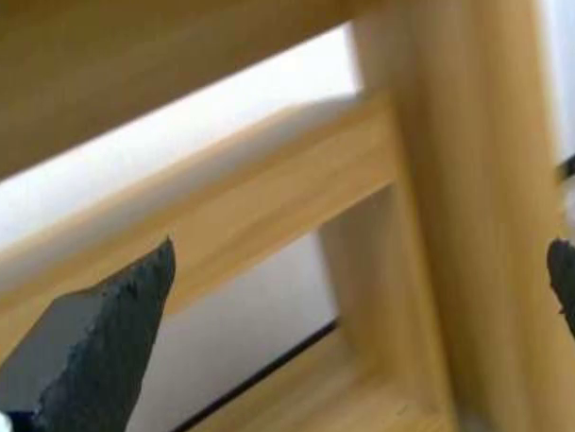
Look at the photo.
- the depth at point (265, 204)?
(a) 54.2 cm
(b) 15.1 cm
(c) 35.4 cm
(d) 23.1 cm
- (a)
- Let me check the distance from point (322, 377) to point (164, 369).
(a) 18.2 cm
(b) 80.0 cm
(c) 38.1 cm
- (c)
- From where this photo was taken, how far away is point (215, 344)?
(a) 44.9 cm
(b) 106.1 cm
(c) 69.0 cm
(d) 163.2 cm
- (b)
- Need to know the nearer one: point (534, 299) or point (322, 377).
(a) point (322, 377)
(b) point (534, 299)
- (b)
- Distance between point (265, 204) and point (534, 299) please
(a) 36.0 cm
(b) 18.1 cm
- (a)
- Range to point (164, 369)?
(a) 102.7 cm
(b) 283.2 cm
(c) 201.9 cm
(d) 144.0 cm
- (a)
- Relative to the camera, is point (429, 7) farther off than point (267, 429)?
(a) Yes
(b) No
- (b)
